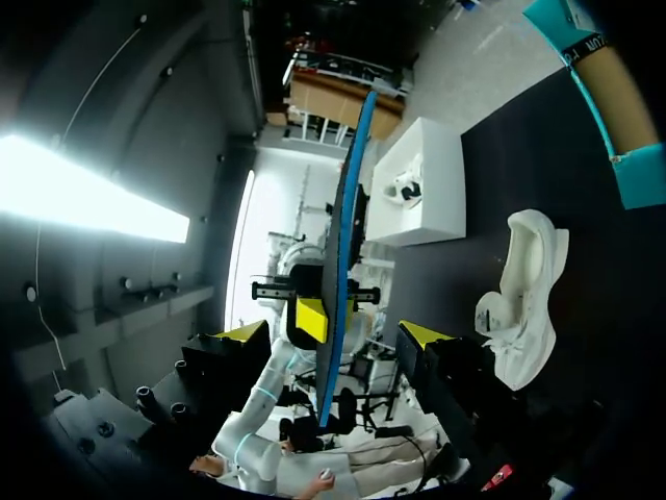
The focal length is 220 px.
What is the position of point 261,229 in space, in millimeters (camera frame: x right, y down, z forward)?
(-1558, -331, 4609)

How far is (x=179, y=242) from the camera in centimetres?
202.0

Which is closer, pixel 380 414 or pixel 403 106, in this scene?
pixel 380 414

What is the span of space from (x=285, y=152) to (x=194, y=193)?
226.0 cm

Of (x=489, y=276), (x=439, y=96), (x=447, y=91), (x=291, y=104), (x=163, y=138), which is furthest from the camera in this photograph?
(x=291, y=104)

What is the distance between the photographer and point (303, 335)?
25.9cm

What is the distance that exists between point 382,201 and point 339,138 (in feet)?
14.277

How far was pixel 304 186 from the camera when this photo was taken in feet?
15.151

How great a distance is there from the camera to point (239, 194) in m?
4.564

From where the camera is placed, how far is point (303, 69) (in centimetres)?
242.7

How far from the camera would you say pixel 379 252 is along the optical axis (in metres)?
2.695

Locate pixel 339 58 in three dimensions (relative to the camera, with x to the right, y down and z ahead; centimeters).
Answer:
(9.3, -275.0, 240.3)

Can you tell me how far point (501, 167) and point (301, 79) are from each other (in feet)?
10.693

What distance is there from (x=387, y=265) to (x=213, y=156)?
4.246m

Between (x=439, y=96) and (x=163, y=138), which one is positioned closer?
(x=439, y=96)

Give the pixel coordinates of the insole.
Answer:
(346, 241)

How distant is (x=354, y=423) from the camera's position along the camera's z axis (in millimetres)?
1807

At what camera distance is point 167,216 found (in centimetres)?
166.9
